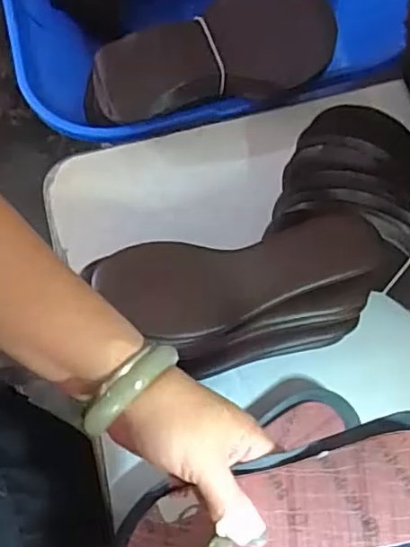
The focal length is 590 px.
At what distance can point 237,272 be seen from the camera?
1.720ft

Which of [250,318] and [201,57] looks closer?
[250,318]

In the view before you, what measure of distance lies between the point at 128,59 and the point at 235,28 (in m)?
0.123

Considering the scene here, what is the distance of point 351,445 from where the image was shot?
0.320 meters

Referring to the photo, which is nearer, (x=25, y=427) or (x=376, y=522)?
(x=376, y=522)

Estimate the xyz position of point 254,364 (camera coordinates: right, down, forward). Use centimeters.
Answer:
(4.9, 8.9, 56.8)

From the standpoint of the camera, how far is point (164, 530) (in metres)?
0.369

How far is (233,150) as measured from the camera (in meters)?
0.679

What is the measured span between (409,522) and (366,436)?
0.164 feet

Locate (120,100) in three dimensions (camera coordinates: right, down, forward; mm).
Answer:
(-87, -178, 652)

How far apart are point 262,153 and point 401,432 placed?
42.8cm

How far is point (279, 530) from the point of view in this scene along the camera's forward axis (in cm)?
32.7

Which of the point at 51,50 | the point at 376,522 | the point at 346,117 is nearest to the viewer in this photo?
the point at 376,522

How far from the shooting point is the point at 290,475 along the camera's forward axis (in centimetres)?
33.4

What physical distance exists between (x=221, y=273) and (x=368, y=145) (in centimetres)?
17.6

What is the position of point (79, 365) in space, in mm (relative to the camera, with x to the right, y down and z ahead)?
(-71, 53, 336)

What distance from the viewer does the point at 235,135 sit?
26.87 inches

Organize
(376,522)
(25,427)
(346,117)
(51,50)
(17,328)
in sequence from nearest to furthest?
(376,522) < (17,328) < (25,427) < (346,117) < (51,50)

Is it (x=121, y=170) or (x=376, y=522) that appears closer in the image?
(x=376, y=522)

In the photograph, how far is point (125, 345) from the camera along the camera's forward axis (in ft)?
1.100

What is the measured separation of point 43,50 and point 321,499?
27.80 inches

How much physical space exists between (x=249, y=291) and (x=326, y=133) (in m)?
0.160

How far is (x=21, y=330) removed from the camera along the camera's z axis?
34.1 cm
